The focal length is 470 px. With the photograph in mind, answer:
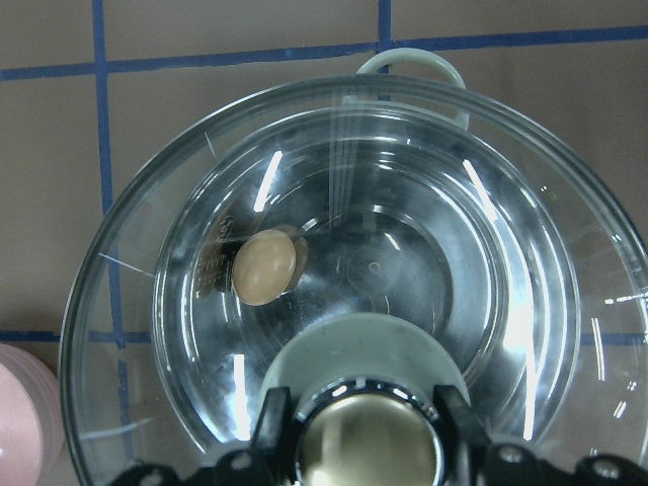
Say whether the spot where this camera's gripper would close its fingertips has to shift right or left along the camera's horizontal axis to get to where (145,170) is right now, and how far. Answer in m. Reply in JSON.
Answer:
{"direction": "left", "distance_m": 0.095}

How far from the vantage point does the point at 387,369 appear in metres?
0.153

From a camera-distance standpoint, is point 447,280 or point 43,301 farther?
point 43,301

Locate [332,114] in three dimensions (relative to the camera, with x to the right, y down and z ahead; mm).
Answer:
(3, -66, 244)

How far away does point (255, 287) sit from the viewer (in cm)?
32.5

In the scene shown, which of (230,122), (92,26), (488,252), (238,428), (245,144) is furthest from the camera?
(92,26)

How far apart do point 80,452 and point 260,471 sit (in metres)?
0.143

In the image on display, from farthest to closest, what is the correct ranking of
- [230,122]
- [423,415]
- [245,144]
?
[245,144] → [230,122] → [423,415]

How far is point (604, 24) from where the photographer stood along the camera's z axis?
357mm

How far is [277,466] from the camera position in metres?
0.124

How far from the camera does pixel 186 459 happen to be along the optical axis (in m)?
0.263

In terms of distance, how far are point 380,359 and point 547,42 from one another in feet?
1.058

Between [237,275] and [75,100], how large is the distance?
23.7 cm

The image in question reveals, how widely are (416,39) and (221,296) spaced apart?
0.822 feet

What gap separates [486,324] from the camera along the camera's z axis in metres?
0.323

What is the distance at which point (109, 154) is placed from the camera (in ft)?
1.355

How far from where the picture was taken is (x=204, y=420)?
0.273m

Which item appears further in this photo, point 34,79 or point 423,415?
point 34,79

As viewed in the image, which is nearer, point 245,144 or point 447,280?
point 245,144

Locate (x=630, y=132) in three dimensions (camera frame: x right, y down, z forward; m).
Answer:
(0.234, -0.085, 0.361)

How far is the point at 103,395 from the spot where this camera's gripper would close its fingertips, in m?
0.137

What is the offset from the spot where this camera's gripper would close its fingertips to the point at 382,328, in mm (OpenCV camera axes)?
(9, -26, 14)

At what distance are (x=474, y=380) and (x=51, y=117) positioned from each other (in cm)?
41.4

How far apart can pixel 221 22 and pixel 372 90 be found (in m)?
0.228

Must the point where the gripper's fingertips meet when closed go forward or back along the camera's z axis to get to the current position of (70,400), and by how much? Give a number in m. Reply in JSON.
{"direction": "forward", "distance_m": 0.048}

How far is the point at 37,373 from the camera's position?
0.391 meters

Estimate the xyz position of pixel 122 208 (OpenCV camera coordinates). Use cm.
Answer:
(-9.4, -1.6, 21.8)
